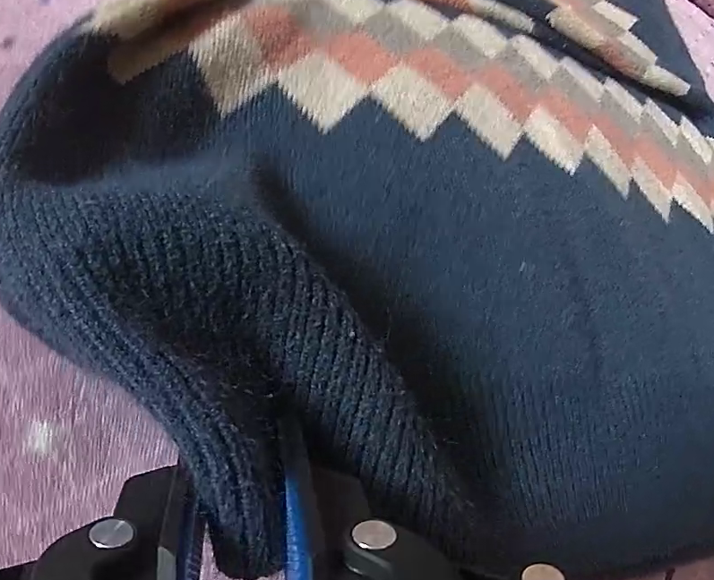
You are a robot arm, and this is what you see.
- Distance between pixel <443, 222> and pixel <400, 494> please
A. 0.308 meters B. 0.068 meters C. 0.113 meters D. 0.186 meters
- C. 0.113 meters
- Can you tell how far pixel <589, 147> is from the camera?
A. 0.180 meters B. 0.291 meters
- B. 0.291 meters
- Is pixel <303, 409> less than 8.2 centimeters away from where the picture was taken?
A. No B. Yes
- A. No
